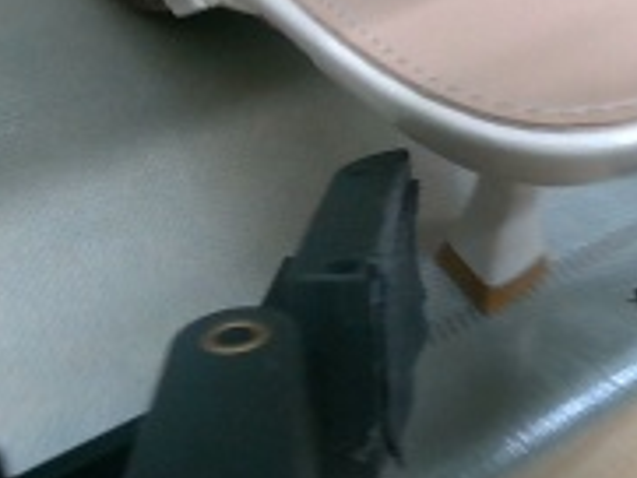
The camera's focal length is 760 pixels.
- Say how far the spot at pixel 1,391 is from the spot at pixel 184,423. Give it in centimeters. Format: JSON
- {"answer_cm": 8.2}
- Tell me the distance from the camera to the spot at pixel 547,86. Give it in centimeters. Format: JSON
- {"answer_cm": 7.7}
- Where along the depth axis is the spot at pixel 543,121, counting from the camera in centimeters? Format: JSON
- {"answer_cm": 7.4}
- Find the depth of the spot at pixel 170,1. Give it in centimeters. Format: JSON
- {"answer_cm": 12.0}
- The spot at pixel 170,1 and the spot at pixel 564,363: distance in centimeters? Format: JSON
- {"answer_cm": 8.8}
- Please tell me whether the spot at pixel 223,57 or the spot at pixel 1,391 is farther from the camera. Format: JSON
- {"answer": "spot at pixel 223,57"}
